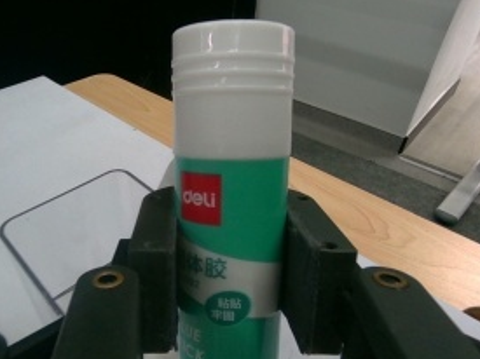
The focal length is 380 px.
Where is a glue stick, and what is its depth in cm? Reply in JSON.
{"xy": [234, 54], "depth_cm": 7.6}
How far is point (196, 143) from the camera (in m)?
0.082
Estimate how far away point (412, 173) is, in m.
1.395
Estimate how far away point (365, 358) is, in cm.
6.7
